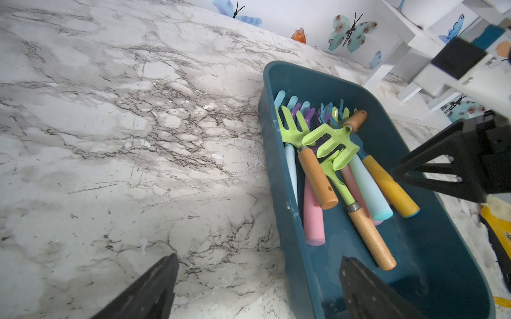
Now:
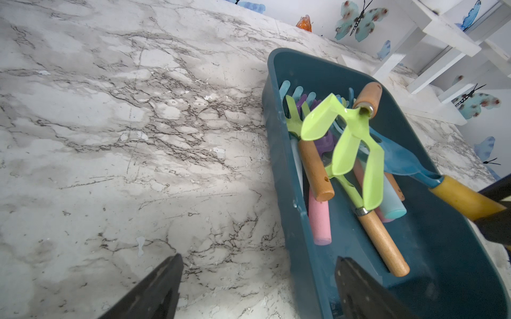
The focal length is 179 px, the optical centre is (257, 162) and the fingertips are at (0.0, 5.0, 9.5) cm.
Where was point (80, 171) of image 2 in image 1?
[86, 176]
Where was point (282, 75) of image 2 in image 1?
[277, 85]
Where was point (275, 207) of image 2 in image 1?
[271, 210]
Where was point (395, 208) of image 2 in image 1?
[382, 210]
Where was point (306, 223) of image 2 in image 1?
[299, 223]
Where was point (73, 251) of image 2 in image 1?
[80, 252]
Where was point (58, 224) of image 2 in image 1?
[66, 227]
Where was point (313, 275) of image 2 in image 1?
[305, 274]
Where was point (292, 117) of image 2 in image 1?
[287, 124]
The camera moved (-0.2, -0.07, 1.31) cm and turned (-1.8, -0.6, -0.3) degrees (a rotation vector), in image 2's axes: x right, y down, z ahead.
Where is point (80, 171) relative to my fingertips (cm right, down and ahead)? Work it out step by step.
In image 1: (86, 176)
Lens distortion: small, but non-square pixels can throw off triangulation
Depth ≈ 16.9 cm
Right of the camera ≈ -16.8 cm
Down from the camera ≈ 0.7 cm
From the fingertips = (right, down, depth) - fingertips = (-16.8, 0.7, 16.9) - (0.0, 5.0, 9.5) = (-16.8, -4.3, 7.4) cm
Between the fingers? no
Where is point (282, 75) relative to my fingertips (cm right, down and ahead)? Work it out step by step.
In image 1: (277, 85)
Lens distortion: small
Corrected for the turn = (277, 85) rotated by (1.8, 0.6, 0.3) degrees = (280, 78)
Shift in y = 78 - 75 = 3 px, too small to triangulate
Depth ≈ 28.5 cm
Right of the camera ≈ 4.0 cm
Down from the camera ≈ -13.0 cm
From the fingertips = (right, down, depth) - fingertips = (4.0, -13.0, 28.5) - (0.0, 5.0, 9.5) = (4.0, -18.0, 19.0) cm
Between the fingers? no
